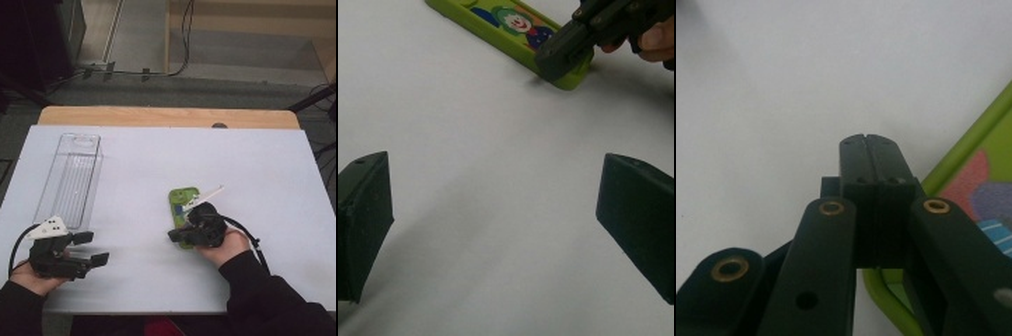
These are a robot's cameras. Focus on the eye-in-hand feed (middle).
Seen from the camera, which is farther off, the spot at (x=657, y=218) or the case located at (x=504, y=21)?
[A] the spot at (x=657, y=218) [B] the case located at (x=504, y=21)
B
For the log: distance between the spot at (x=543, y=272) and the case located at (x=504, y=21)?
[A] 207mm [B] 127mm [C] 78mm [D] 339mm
A
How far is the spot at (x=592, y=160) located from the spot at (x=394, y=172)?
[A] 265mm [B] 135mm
B
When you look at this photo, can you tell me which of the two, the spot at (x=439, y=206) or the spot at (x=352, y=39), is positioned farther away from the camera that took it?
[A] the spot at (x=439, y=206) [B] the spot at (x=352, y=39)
B
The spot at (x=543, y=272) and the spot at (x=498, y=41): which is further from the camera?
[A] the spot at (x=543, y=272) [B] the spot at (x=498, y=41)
B
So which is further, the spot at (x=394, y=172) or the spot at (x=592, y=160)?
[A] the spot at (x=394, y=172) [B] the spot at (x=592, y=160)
B
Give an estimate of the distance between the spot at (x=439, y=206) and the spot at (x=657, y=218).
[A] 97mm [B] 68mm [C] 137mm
A
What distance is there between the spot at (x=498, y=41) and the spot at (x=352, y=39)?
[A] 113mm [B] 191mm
A
